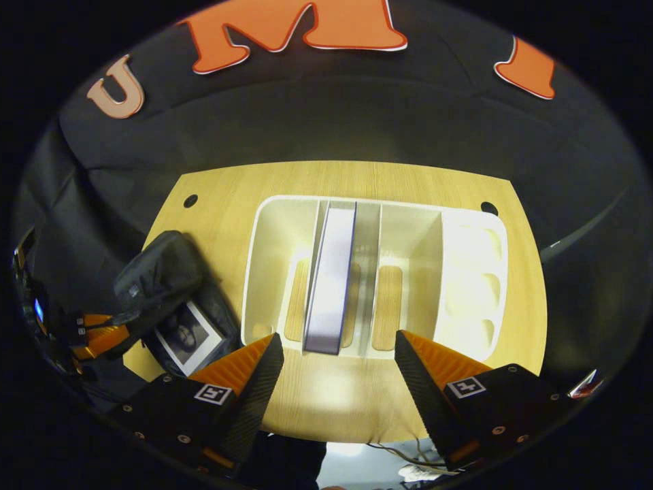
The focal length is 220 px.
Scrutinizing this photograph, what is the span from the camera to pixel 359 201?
264mm

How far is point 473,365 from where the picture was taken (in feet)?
0.24

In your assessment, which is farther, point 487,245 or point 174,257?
point 174,257

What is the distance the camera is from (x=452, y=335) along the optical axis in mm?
208

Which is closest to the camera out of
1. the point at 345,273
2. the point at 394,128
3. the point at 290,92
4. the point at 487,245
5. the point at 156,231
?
the point at 345,273

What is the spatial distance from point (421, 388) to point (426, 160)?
0.53 meters

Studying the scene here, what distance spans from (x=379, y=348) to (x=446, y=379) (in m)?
0.29

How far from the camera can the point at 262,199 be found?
530 millimetres

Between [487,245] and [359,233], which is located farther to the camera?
[359,233]

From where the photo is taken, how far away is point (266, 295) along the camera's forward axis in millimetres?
329

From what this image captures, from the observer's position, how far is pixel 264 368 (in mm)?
99

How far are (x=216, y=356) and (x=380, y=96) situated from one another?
2.023 feet

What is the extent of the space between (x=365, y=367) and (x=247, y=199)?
51.4 cm

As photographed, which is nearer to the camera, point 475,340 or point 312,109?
point 475,340

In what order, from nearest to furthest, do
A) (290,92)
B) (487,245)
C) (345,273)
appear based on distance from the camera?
(345,273)
(487,245)
(290,92)

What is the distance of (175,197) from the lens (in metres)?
0.61

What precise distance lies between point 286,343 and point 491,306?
33.3 cm

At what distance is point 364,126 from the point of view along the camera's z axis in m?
0.39

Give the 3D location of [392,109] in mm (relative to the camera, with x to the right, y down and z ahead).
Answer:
(122, -287, 322)

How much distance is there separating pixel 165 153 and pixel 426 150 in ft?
2.45

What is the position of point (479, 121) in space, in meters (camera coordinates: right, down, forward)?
(0.294, -0.276, 0.278)

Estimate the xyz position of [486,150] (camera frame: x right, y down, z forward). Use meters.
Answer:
(0.359, -0.247, 0.352)

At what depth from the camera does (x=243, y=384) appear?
0.08 metres
